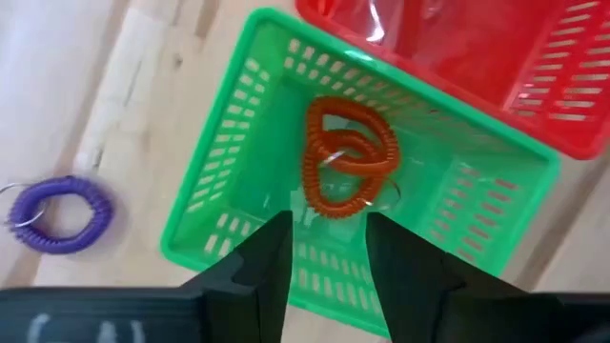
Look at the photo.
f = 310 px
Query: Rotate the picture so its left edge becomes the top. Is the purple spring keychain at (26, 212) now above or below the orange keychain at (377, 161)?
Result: above
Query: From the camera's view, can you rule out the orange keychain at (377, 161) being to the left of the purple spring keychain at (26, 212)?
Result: yes
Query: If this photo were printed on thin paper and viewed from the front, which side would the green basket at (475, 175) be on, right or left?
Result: right
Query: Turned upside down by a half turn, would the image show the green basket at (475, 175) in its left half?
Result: yes
